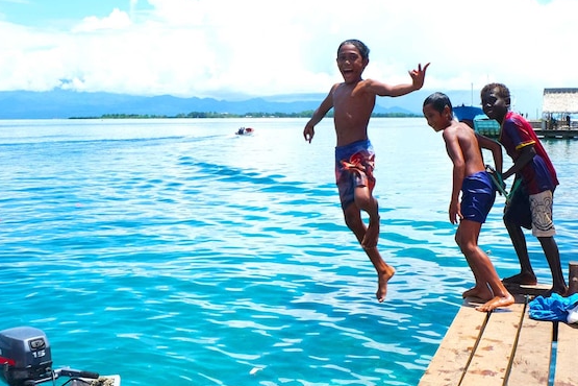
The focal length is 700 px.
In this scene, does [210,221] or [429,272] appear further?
[210,221]

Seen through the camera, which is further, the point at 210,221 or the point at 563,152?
the point at 563,152

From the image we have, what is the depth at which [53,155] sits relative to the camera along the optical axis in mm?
56174

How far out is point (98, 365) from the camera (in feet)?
32.8

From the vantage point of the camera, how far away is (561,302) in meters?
7.67

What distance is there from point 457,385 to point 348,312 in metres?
6.07

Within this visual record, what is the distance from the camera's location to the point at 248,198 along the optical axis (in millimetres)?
28171

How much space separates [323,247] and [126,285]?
17.4 feet

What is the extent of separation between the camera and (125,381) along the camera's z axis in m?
9.45

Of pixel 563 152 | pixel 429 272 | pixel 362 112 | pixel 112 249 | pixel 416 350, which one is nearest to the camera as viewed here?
pixel 362 112

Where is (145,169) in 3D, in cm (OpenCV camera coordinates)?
(-871, -143, 4281)

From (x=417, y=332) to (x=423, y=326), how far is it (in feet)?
1.04

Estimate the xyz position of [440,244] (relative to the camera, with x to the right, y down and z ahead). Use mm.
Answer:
(3759, 1283, 17355)

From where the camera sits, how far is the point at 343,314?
11582 millimetres

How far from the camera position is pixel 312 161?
5196cm

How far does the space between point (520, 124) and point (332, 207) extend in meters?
17.4

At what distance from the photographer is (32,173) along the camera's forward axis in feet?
131

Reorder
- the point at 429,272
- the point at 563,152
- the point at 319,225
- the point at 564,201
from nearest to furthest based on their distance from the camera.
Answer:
1. the point at 429,272
2. the point at 319,225
3. the point at 564,201
4. the point at 563,152

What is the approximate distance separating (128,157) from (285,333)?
4614 centimetres

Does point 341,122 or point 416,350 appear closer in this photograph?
point 341,122

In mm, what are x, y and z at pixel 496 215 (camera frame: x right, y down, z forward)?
(7010, 759, 23510)

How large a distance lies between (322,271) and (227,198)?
13.8 m

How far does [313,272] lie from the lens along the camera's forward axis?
48.5ft
